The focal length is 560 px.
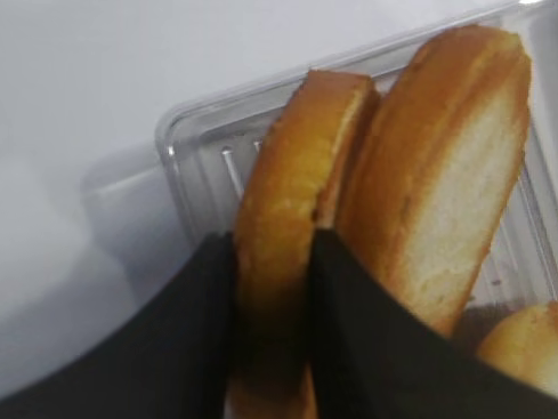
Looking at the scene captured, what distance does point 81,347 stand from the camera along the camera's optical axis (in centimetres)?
20.1

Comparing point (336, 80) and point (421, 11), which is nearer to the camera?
point (336, 80)

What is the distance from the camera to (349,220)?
12.2 cm

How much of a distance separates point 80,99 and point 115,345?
134 mm

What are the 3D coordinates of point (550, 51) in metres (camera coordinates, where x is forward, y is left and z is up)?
(0.202, -0.098, 0.057)

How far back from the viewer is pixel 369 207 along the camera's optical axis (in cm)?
12.0

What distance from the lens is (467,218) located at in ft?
0.529

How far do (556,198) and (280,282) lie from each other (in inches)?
5.69

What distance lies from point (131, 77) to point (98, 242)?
5.9cm

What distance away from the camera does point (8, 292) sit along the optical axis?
0.641ft

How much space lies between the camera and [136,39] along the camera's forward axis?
0.616ft

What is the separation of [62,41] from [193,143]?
0.056m

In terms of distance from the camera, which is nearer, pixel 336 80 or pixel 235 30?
pixel 336 80

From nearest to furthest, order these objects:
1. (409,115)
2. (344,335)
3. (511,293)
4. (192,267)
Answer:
(344,335), (192,267), (409,115), (511,293)

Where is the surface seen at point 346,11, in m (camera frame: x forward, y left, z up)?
(0.193, -0.024, 0.070)

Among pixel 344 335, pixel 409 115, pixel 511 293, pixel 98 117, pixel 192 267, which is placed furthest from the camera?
pixel 511 293

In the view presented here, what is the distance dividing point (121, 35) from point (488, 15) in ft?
0.426

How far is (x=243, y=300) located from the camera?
4.36 inches

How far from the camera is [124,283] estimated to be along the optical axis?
199mm

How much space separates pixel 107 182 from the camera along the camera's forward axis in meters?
0.193

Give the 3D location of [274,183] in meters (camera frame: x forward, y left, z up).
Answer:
(0.110, 0.001, 0.005)

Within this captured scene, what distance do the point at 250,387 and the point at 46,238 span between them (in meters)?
0.109

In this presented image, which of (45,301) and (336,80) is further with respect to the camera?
(45,301)
